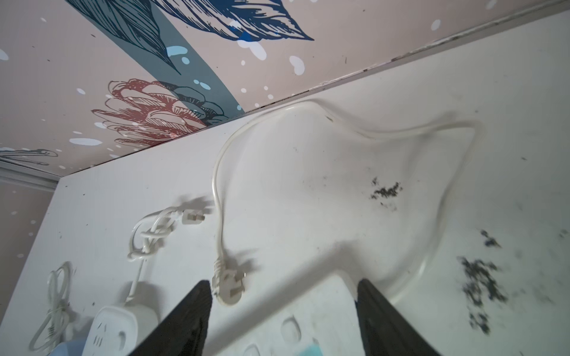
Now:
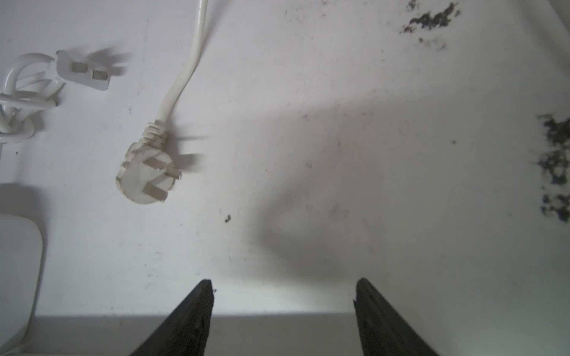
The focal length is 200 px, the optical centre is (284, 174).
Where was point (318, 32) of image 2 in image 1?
[322, 195]
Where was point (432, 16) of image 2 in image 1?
[386, 190]
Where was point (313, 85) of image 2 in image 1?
[321, 228]
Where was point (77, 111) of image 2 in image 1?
[183, 235]
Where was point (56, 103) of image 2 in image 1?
[171, 229]
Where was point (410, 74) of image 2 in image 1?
[377, 225]
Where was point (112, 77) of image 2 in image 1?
[205, 215]
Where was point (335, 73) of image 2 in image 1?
[333, 222]
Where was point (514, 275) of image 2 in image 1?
out of view
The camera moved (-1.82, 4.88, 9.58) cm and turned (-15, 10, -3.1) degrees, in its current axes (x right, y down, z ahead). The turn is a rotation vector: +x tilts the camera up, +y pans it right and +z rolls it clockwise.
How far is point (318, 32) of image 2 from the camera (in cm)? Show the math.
Same point in image 1: (322, 195)
Lens distortion: small, but non-square pixels can throw off triangulation
Estimated depth ≈ 12.7 cm
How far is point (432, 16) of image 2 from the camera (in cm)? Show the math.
Same point in image 1: (386, 190)
Lens distortion: small, but non-square pixels can throw off triangulation
Estimated depth ≈ 11.3 cm
